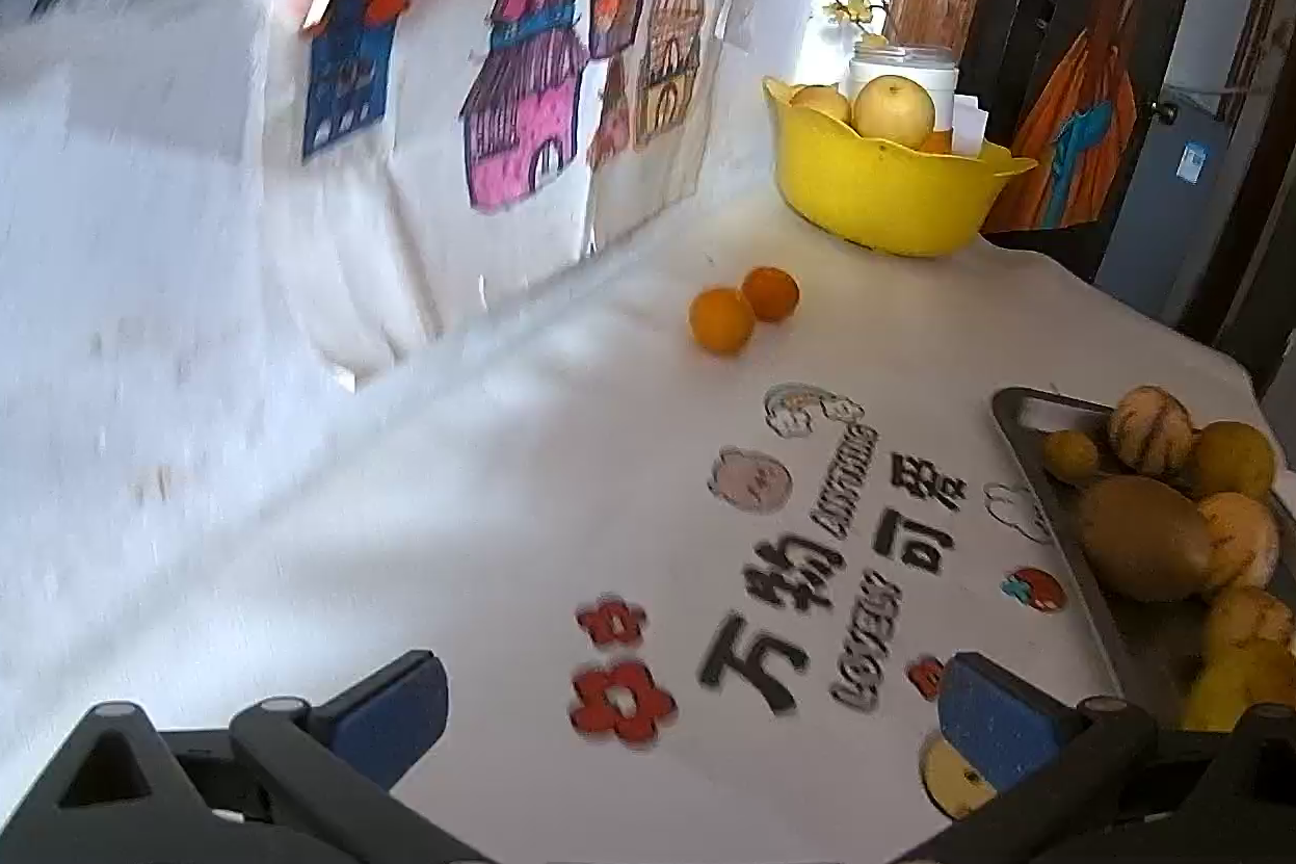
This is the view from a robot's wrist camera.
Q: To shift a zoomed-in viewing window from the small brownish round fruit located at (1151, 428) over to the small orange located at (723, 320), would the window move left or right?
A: left
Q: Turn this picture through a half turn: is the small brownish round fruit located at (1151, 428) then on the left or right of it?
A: left
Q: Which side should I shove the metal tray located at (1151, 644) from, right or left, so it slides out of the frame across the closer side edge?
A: left
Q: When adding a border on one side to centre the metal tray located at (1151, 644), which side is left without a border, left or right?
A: left
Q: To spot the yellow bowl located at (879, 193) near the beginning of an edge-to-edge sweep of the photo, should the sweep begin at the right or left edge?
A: right
